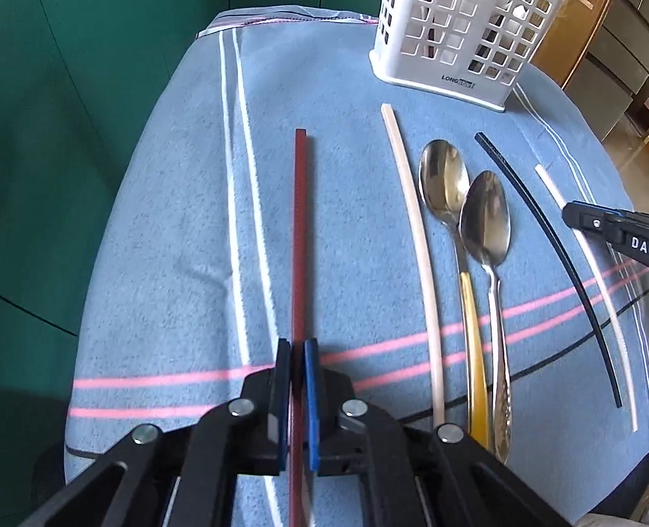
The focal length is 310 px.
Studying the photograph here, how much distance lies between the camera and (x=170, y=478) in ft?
0.181

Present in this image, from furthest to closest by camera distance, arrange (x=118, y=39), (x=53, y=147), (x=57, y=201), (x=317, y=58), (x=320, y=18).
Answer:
(x=118, y=39) → (x=57, y=201) → (x=53, y=147) → (x=320, y=18) → (x=317, y=58)

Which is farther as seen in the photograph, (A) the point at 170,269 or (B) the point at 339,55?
(B) the point at 339,55

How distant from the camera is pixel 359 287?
148 mm

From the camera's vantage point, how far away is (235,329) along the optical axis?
5.16 inches

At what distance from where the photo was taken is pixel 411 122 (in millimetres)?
212

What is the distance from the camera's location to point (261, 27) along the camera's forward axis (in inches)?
9.88

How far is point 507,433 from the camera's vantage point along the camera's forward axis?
0.123 m

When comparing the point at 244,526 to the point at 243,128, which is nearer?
the point at 244,526

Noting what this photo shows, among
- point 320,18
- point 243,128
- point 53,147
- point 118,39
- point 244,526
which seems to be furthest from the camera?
point 118,39

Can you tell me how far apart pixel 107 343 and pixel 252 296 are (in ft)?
0.250

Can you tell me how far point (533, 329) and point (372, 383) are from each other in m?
0.107

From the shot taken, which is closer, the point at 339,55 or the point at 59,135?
the point at 339,55

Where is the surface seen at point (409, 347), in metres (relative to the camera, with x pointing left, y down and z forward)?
(-0.040, 0.039, 0.138)

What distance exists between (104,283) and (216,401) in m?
0.085

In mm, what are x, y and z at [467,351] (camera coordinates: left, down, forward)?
(-72, 43, 139)

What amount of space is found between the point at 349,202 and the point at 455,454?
0.136 m

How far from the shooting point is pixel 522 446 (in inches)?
4.75

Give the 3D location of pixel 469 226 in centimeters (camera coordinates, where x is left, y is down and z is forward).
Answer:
(-8.4, -2.1, 16.4)

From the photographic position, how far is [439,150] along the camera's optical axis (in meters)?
0.172

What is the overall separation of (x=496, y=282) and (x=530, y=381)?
61mm

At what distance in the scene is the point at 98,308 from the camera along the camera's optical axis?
124mm

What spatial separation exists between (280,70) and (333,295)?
19.4 centimetres
